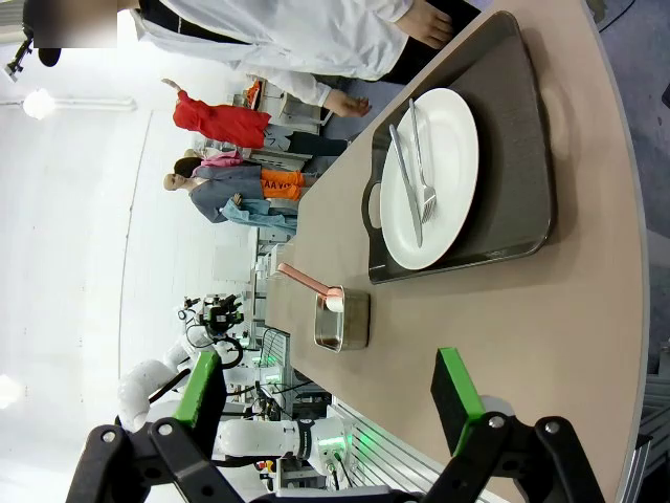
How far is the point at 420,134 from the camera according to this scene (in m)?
0.541

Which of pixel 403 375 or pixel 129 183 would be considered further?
pixel 129 183

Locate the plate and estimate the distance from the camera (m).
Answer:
(456,157), 0.454 m

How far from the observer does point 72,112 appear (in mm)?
3986

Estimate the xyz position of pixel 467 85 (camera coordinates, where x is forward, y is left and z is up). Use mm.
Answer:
(449, -174, 230)

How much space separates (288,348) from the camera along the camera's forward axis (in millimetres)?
2228

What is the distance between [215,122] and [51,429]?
4479 millimetres

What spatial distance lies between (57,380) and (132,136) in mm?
3354

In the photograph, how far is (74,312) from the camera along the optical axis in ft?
12.961

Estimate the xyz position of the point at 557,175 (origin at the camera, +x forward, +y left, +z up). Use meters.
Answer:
(0.315, -0.212, 0.079)

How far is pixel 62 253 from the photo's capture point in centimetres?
392.6

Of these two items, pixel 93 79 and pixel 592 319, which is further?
pixel 93 79

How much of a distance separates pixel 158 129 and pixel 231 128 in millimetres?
1874

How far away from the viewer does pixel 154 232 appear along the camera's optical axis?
4379 mm

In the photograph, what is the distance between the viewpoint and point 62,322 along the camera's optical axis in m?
3.882

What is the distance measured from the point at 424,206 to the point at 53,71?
530.1cm

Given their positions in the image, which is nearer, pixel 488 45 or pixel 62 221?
pixel 488 45

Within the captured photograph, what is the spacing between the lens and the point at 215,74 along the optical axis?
4385 millimetres
